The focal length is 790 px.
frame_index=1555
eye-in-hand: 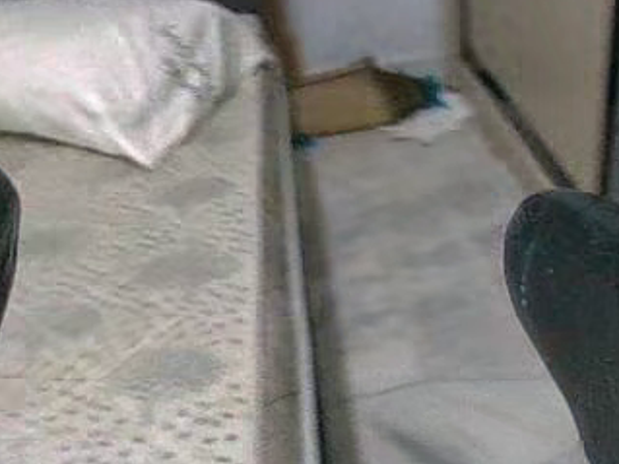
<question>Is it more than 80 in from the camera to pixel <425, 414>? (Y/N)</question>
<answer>N</answer>
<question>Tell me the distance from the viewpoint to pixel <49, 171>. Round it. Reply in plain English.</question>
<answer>From where the picture was taken, pixel <49, 171> is about 39 in away.</answer>
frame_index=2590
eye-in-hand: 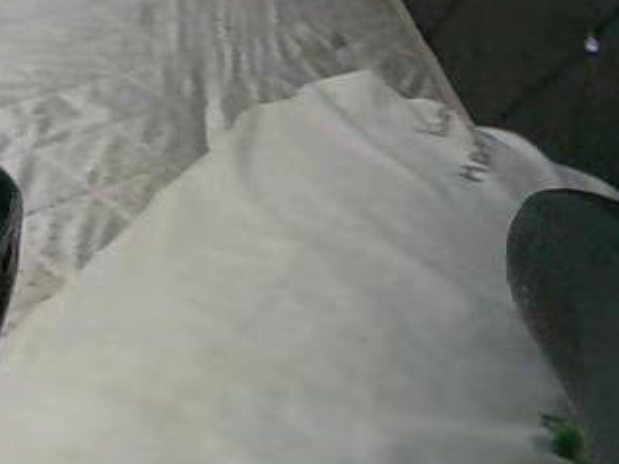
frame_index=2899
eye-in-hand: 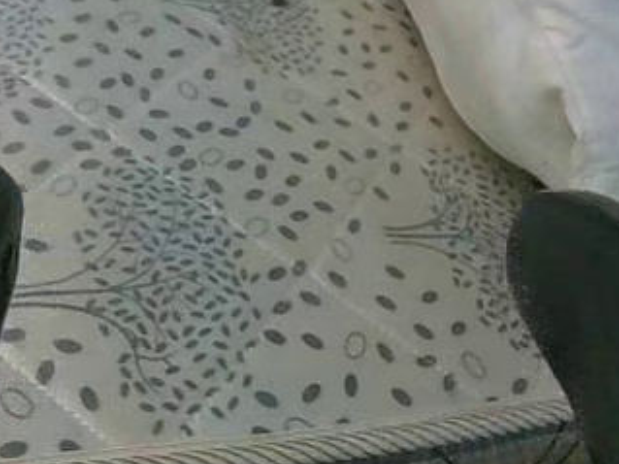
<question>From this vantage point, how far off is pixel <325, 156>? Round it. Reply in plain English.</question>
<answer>Pixel <325, 156> lies at roughly 14 in from the camera.</answer>
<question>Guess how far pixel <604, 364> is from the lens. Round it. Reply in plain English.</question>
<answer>Pixel <604, 364> appears at a camera distance of 3 in.</answer>
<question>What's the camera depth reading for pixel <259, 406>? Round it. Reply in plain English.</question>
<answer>Pixel <259, 406> lies at roughly 11 in from the camera.</answer>
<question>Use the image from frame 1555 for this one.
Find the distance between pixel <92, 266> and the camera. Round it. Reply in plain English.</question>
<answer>Pixel <92, 266> is at a depth of 31 in.</answer>
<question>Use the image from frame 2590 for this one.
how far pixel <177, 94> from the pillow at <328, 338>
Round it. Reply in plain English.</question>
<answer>The distance of pixel <177, 94> from the pillow at <328, 338> is about 22 in.</answer>
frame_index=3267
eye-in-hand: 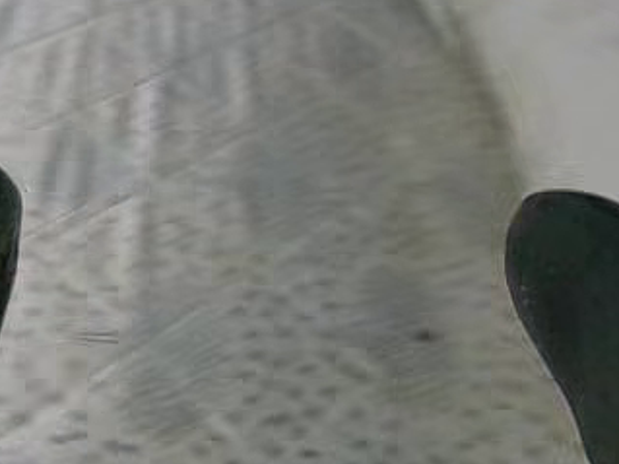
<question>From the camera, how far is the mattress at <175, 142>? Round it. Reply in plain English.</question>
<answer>The camera's distance to the mattress at <175, 142> comes out to 22 in.</answer>
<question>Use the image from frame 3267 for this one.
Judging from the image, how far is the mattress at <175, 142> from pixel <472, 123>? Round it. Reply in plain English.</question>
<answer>The straight-line distance between the mattress at <175, 142> and pixel <472, 123> is 10 in.</answer>
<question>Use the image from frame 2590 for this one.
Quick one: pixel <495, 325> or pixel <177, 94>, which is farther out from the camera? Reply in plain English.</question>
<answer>Between pixel <177, 94> and pixel <495, 325>, the more distant from the lens is pixel <177, 94>.</answer>
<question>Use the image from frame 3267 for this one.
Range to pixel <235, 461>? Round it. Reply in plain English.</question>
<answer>The depth at pixel <235, 461> is 16 in.</answer>
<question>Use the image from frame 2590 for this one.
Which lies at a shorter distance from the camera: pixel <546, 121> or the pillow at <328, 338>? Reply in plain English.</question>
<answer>Comparing how far pixel <546, 121> and the pillow at <328, 338> are from the camera, the nearer is the pillow at <328, 338>.</answer>
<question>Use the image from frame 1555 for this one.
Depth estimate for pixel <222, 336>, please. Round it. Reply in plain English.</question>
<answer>The camera is separated from pixel <222, 336> by 27 in.</answer>
